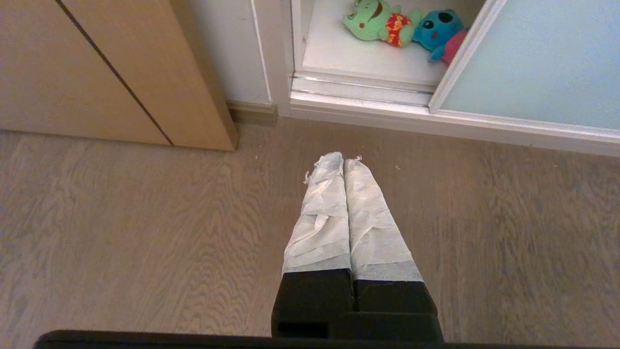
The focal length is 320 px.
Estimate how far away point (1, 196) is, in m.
0.78
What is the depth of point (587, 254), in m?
0.74
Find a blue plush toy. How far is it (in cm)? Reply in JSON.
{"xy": [440, 25], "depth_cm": 80.1}
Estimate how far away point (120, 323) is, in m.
0.67
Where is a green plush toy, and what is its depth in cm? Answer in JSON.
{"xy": [378, 21], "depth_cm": 82.0}
